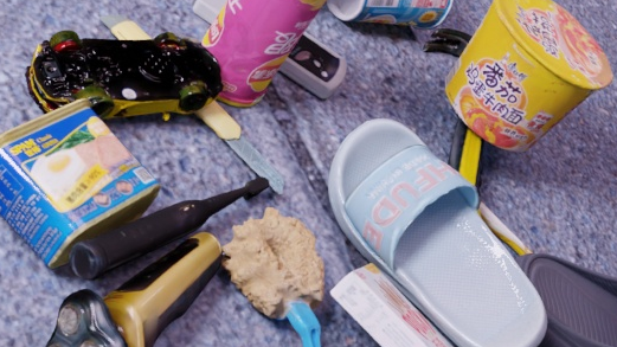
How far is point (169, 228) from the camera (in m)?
0.778
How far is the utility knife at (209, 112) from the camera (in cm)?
89.8
